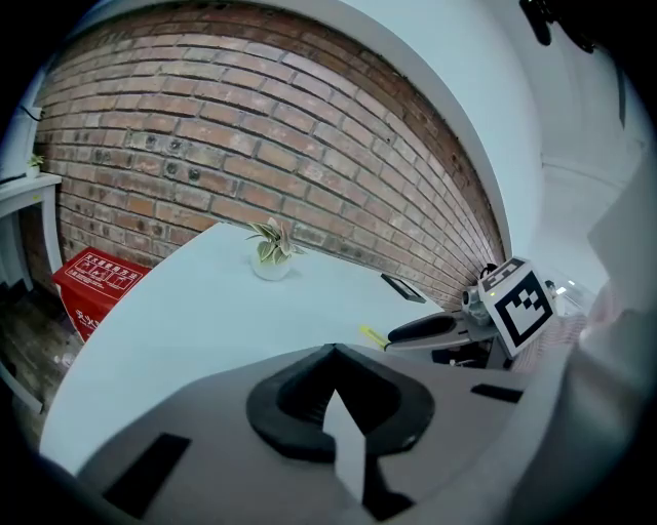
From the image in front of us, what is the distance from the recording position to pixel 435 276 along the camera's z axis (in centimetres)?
79.6

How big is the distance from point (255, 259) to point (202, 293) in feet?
0.26

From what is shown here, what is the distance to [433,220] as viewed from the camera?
2.009 ft

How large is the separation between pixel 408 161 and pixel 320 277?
0.51m

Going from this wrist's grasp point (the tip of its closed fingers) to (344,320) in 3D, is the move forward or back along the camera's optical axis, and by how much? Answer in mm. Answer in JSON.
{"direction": "forward", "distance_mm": 118}

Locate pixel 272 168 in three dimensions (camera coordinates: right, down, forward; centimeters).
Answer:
(-15.1, -25.2, 35.6)

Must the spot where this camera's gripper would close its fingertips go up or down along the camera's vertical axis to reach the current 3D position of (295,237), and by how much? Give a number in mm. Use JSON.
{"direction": "up", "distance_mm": 134}

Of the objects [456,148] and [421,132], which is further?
[456,148]

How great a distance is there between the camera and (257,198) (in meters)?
0.38

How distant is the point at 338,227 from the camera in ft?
1.60

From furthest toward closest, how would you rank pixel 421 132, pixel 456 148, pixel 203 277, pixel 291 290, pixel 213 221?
1. pixel 456 148
2. pixel 421 132
3. pixel 213 221
4. pixel 291 290
5. pixel 203 277

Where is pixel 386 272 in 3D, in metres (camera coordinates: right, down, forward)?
(0.243, 0.035, 0.643)

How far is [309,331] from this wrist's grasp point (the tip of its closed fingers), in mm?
81

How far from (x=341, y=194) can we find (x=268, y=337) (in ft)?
1.40

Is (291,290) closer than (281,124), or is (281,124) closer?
(291,290)

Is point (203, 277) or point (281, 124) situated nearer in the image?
point (203, 277)

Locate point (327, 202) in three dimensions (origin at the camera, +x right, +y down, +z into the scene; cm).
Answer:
(-0.6, -18.4, 44.3)

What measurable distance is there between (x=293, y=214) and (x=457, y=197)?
0.78 metres

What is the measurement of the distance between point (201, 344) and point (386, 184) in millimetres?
586

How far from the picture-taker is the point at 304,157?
36.8 centimetres

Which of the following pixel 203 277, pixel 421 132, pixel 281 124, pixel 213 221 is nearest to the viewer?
pixel 203 277

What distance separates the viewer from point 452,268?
83.3 centimetres

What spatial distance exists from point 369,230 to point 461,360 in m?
0.47

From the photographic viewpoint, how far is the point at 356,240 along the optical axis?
53.0 centimetres

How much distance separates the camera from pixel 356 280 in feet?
1.34

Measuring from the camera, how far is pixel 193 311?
123 millimetres

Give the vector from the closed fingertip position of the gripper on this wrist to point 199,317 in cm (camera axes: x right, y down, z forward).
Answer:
(-13.6, -0.1, 1.2)
